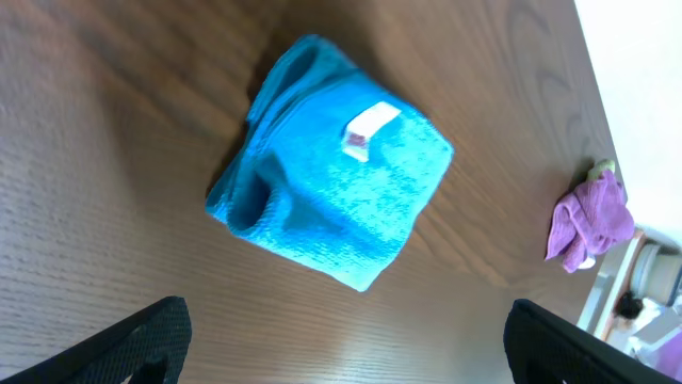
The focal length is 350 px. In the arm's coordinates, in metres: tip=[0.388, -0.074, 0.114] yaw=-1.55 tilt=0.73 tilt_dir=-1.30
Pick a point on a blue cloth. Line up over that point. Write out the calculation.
Blue cloth: pixel (323, 207)
Where the gripper would land: (191, 204)
Offset right in the image ≈ 0.063 m
Offset up in the image ≈ -0.006 m
Image right, in the arm's axes = (cos(yaw), sin(yaw)) = (cos(-1.55), sin(-1.55)) = (0.021, -1.000)
Image up, in the arm's axes = (-sin(yaw), cos(yaw)) = (1.000, 0.021)
Move = offset right × image right + offset up × image up = 0.063 × (0.021, -1.000) + (-0.006) × (1.000, 0.021) = (-0.005, -0.063) m
New position = tip + move = (0.388, -0.074) + (-0.005, -0.063) = (0.383, -0.137) m
Length of the move = √((-0.005)² + (-0.063)²) = 0.063 m
Lined up already (within 0.02 m)? 0.063 ≥ 0.02, so no
